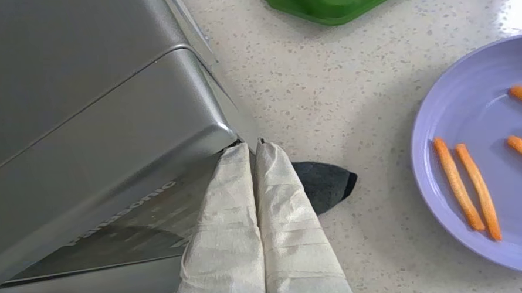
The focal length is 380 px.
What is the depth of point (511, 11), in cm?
34.8
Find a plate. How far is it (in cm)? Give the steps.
Position in the image: (481, 237)
Edge pixels: (498, 41), (498, 263)
Span in pixels = 263 - 41 = 222 px
Real span ≈ 18.7 cm
Depth = focal length × real span / span in pixels = 380 × 18.7 / 222 = 32.0 cm
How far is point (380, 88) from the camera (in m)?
0.37
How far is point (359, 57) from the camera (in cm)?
37.8
